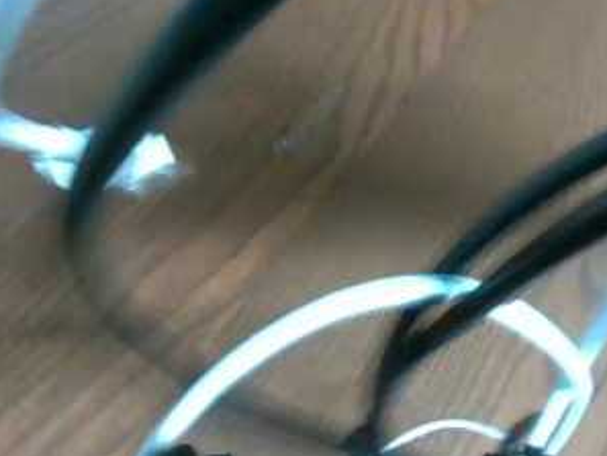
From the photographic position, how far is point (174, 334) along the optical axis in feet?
1.23

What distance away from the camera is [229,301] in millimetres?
393

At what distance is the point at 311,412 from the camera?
37.6cm

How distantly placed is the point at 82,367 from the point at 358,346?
156 millimetres

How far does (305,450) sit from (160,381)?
0.09 metres

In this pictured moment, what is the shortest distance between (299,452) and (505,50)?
0.39 meters

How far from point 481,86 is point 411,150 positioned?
105mm

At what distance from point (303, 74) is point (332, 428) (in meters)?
0.26

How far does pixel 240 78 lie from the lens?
0.47m

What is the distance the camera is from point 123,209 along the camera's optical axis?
40.2 cm

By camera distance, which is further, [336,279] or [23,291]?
[336,279]

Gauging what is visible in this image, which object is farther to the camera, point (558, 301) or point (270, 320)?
point (558, 301)

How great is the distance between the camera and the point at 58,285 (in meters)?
0.37

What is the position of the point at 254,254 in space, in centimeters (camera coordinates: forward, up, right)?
(41.2, -1.7, -2.9)

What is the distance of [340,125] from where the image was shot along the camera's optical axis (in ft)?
1.57

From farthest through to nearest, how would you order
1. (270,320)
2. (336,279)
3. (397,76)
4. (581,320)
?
1. (397,76)
2. (581,320)
3. (336,279)
4. (270,320)

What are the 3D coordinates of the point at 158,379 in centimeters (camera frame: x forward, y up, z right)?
(36.1, -8.1, -7.7)

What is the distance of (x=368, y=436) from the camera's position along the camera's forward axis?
1.239ft

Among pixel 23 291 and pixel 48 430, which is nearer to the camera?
pixel 48 430

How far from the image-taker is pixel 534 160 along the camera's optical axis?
0.52 metres

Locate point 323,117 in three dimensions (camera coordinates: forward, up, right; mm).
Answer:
(479, 79, 15)

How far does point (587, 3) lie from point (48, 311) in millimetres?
573

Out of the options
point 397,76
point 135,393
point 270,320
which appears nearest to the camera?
point 135,393
